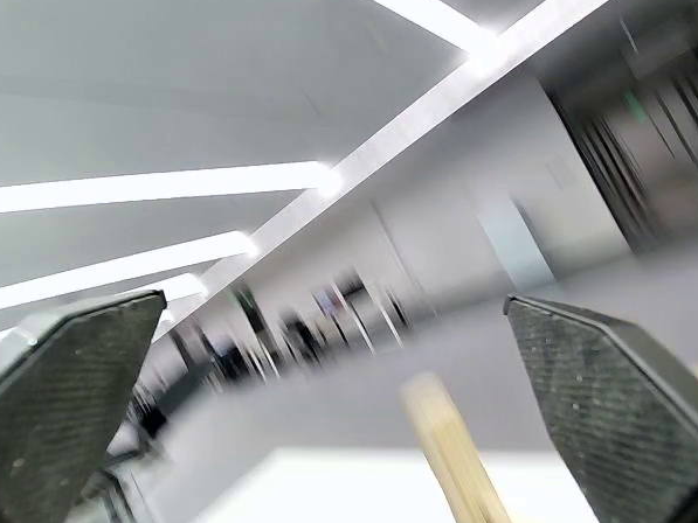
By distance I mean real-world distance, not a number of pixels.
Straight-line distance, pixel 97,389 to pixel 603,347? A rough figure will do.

approximately 9 centimetres

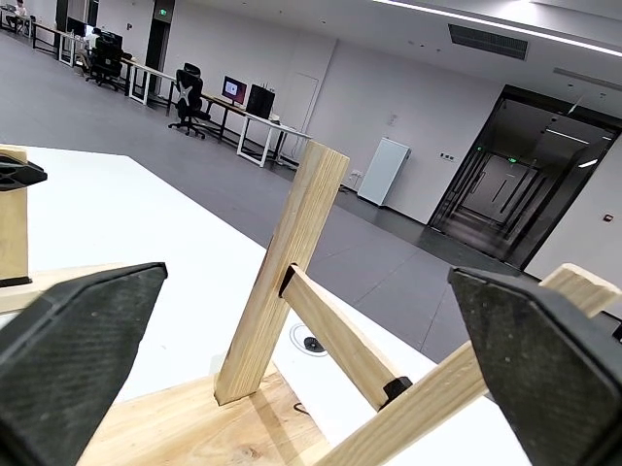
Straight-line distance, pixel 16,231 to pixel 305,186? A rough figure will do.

approximately 25 centimetres

